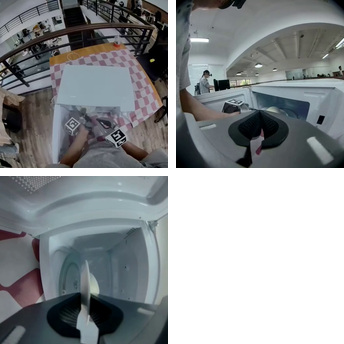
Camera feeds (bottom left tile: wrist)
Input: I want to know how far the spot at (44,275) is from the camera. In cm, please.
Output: about 10.4 centimetres
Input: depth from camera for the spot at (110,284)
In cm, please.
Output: about 32.0 centimetres
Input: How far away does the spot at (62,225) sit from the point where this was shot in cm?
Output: about 7.9 centimetres
